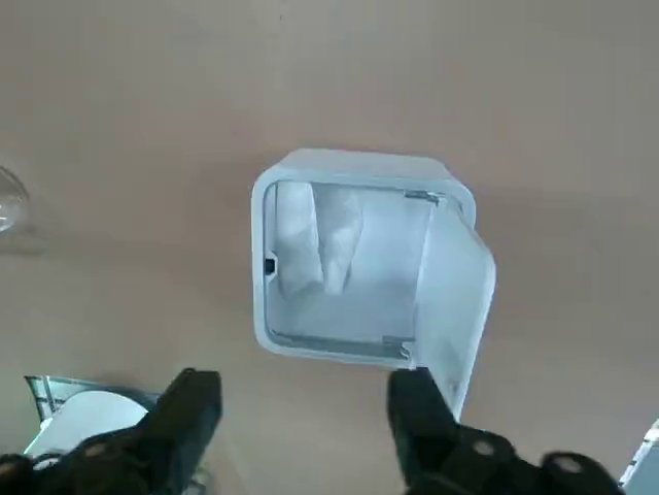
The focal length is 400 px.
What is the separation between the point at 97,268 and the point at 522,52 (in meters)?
0.472

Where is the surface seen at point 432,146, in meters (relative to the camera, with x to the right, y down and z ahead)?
(0.090, -0.095, 0.359)

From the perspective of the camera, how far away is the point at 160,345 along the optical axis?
1.572 ft

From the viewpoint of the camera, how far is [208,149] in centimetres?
37.8

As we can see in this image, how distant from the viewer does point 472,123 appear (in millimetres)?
348

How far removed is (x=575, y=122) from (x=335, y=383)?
1.200 feet

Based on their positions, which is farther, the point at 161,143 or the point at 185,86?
the point at 161,143

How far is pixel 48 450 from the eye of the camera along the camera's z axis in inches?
17.92

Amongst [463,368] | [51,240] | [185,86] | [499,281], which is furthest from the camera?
[51,240]

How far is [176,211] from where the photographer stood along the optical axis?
1.333 ft

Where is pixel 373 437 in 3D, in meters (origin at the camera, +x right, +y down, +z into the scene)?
(0.052, 0.239, 0.510)

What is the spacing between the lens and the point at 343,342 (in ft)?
1.081

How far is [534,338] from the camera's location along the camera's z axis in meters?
0.431

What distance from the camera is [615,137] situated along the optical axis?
34.3 cm

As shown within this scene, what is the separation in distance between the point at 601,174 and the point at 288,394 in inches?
16.10

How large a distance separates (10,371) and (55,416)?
0.085 m

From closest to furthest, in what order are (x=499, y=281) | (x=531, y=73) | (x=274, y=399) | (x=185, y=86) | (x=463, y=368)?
(x=463, y=368)
(x=531, y=73)
(x=185, y=86)
(x=499, y=281)
(x=274, y=399)

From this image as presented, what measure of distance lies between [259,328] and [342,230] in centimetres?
12.9

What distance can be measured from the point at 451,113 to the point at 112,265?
384 mm

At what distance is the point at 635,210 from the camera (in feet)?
1.202

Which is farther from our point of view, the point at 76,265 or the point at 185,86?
the point at 76,265

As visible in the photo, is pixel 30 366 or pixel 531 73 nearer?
pixel 531 73

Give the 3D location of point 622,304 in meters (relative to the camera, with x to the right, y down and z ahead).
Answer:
(0.298, 0.054, 0.405)
